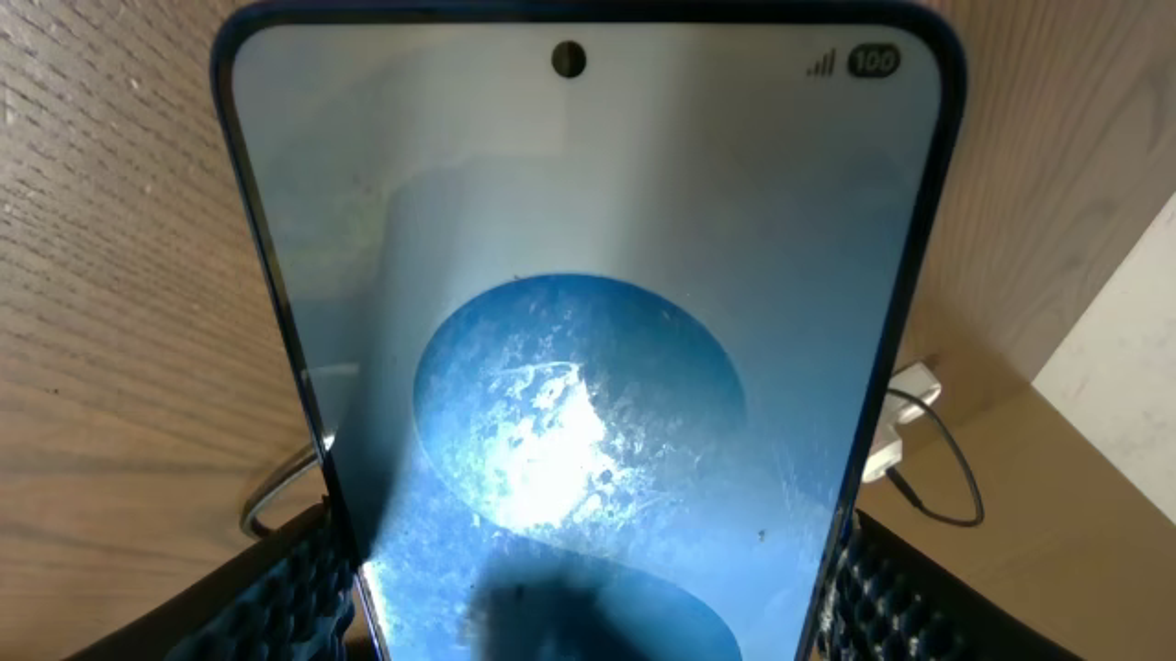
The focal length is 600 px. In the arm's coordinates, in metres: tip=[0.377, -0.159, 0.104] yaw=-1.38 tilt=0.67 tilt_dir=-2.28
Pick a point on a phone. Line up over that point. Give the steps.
Phone: at (590, 201)
Where the gripper would land: (586, 542)
Gap right in the image ≈ 0.012 m
Gap up in the image ≈ 0.051 m
Image right, in the arm's axes = (cos(yaw), sin(yaw)) = (cos(-1.38), sin(-1.38)) = (0.190, -0.982)
Image up, in the arm's axes = (-sin(yaw), cos(yaw)) = (0.982, 0.190)
Move = gap right × image right + gap up × image up = 0.012 × (0.190, -0.982) + 0.051 × (0.982, 0.190) = (0.052, -0.002) m
Target = tip + move = (0.377, -0.159) + (0.052, -0.002) = (0.429, -0.161) m
Length of the move = √(0.052² + (-0.002)²) = 0.052 m
Lined up to begin with (within 0.02 m)? 0.052 ≥ 0.02, so no
